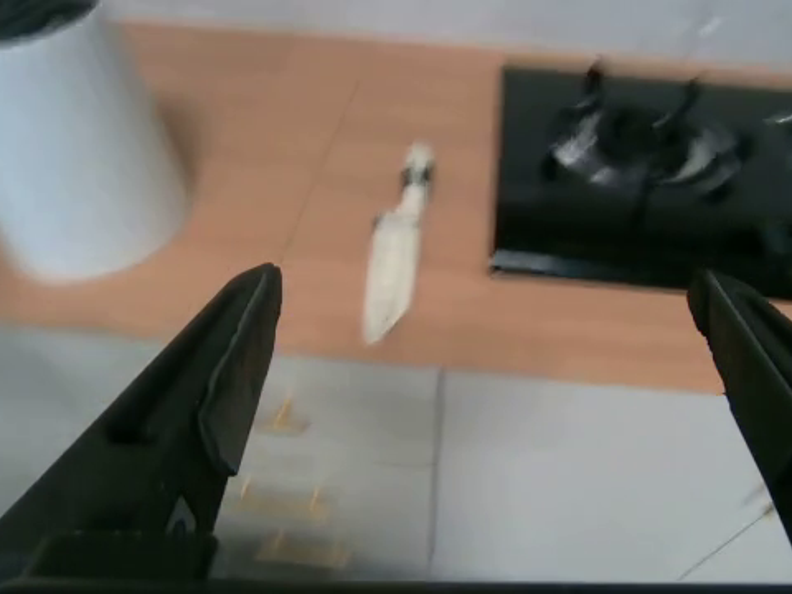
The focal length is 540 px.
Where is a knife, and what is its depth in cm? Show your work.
Position in the image: (395, 238)
Edges: (373, 240), (417, 247)
Size in the image = √((417 − 373)² + (247 − 240)²) = 45 px
True size ≈ 3.8 cm
Distance = focal length × true size ÷ size in the image = 540 × 3.8 ÷ 45 = 45.6 cm
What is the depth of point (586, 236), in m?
0.51
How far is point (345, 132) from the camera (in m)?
0.59
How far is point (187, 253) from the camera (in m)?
0.49
